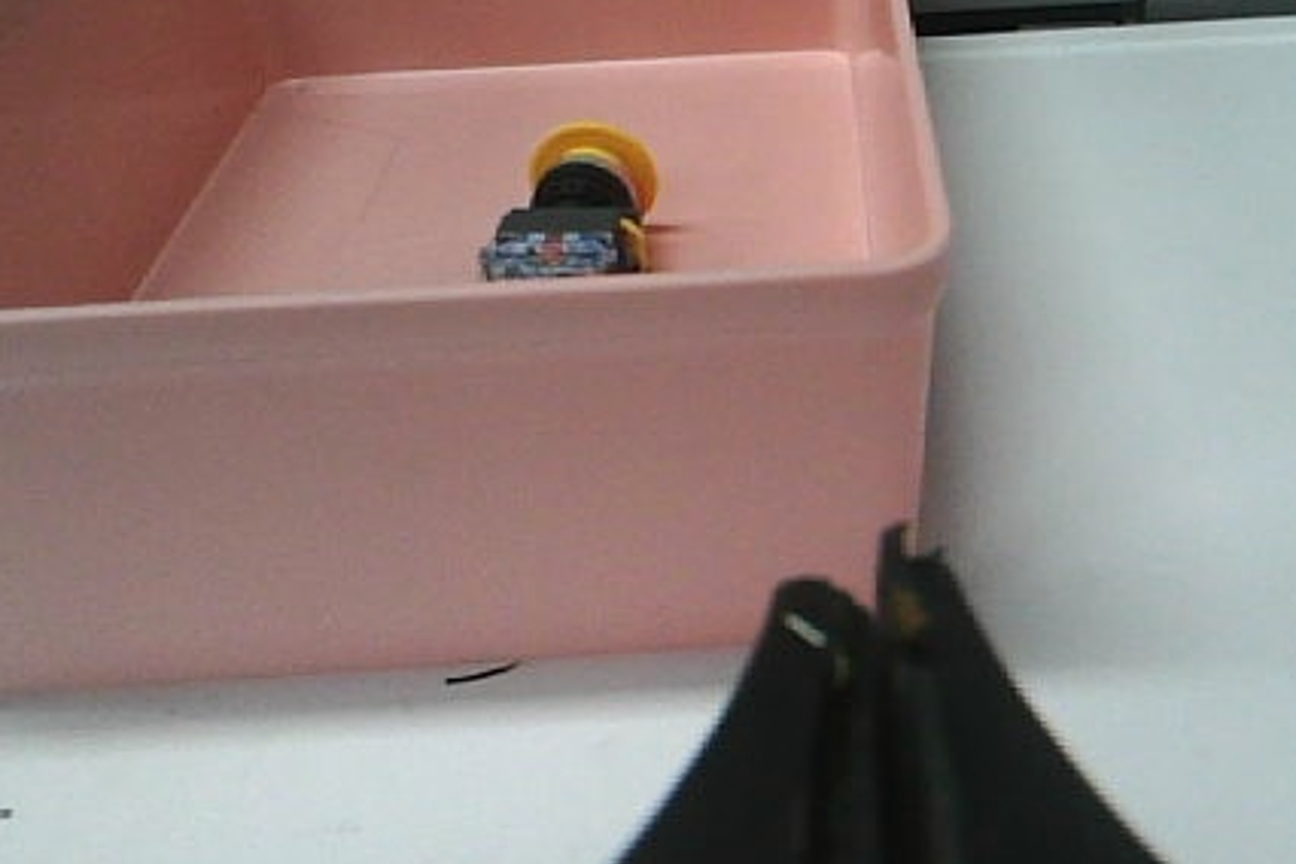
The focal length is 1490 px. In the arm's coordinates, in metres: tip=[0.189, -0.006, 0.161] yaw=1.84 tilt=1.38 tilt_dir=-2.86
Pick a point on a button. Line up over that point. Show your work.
Button: at (573, 202)
Spot straight below the gripper: below the image
Offset right in the image ≈ -0.092 m
Offset up in the image ≈ 0.296 m
Image right, in the arm's axes = (cos(yaw), sin(yaw)) = (cos(1.84), sin(1.84)) = (-0.266, 0.964)
Image up, in the arm's axes = (-sin(yaw), cos(yaw)) = (-0.964, -0.266)
Move = offset right × image right + offset up × image up = -0.092 × (-0.266, 0.964) + 0.296 × (-0.964, -0.266) = (-0.261, -0.167) m
Target = tip + move = (0.189, -0.006) + (-0.261, -0.167) = (-0.072, -0.173) m
Distance to move = √((-0.261)² + (-0.167)²) = 0.310 m
Lined up before the move (within 0.02 m)? 0.310 ≥ 0.02, so no
